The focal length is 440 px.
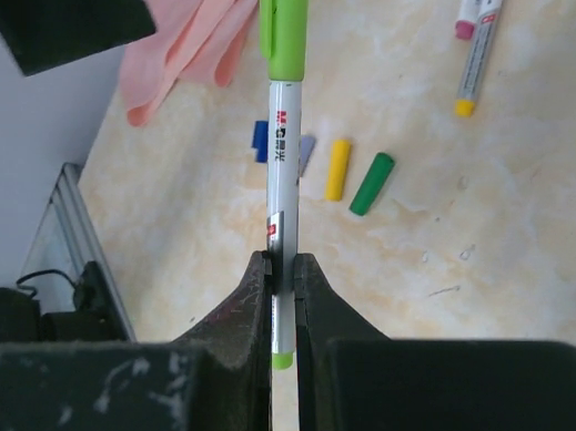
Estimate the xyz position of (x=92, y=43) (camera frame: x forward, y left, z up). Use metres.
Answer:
(0.171, 0.077, 0.068)

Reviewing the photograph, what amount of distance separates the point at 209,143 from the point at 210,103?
41 millimetres

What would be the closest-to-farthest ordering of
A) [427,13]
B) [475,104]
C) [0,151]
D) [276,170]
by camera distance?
[276,170]
[475,104]
[427,13]
[0,151]

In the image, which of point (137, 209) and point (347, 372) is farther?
point (137, 209)

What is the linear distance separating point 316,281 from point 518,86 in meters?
0.177

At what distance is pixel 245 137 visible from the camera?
1.243ft

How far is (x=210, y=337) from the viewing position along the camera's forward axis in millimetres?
81

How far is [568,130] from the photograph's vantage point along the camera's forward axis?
20.3 centimetres

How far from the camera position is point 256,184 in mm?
362

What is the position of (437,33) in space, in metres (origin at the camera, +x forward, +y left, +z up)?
(0.257, -0.091, 0.111)

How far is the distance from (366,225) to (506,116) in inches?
4.10

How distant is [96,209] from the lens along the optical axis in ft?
1.954

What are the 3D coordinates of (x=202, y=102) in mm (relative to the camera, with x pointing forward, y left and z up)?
(434, 85, 113)

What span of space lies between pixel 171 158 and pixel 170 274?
4.79 inches

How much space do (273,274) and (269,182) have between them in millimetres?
32

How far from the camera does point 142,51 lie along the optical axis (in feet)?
1.720

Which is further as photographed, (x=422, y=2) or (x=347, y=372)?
(x=422, y=2)

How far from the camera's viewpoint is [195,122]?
0.439m

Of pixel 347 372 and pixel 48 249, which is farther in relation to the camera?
pixel 48 249

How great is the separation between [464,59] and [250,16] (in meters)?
0.217

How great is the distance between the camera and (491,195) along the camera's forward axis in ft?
0.742

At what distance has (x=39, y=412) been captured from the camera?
0.031 meters

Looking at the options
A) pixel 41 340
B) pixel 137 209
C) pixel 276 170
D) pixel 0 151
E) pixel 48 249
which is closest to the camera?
pixel 276 170
